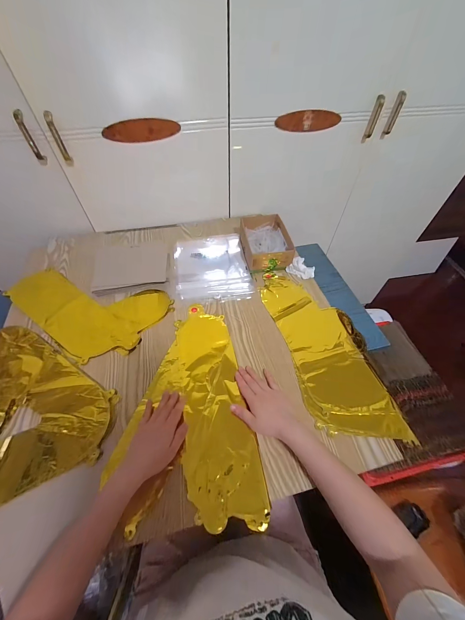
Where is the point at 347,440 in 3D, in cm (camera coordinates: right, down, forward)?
(21.1, 24.0, 44.5)

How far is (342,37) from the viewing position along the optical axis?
2.094 feet

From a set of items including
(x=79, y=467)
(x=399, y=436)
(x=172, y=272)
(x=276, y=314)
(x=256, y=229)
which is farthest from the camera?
(x=256, y=229)

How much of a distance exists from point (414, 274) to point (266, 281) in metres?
2.00

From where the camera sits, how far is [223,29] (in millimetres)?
541

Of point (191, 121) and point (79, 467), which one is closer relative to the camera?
point (79, 467)

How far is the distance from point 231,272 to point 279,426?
0.44m

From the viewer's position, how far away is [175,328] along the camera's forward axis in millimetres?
582

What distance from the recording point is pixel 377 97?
694 mm

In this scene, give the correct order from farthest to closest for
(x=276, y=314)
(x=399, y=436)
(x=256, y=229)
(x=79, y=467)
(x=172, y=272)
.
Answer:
1. (x=256, y=229)
2. (x=172, y=272)
3. (x=276, y=314)
4. (x=399, y=436)
5. (x=79, y=467)

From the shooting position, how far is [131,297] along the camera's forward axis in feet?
2.12

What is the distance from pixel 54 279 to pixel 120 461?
0.53 metres

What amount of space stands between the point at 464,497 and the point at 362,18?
1233mm

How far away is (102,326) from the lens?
0.58m

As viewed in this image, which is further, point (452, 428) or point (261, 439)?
point (452, 428)

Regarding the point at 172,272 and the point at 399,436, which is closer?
the point at 399,436

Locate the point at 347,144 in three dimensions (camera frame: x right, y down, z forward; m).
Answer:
(0.381, -0.546, 0.799)

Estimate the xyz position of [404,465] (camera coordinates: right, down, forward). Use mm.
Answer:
(440, 399, 621)

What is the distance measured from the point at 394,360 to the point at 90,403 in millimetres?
889

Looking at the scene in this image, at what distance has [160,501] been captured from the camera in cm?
38.5

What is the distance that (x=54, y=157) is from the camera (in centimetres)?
64.2

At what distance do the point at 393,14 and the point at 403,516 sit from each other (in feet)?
4.24

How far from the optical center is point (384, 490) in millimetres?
711
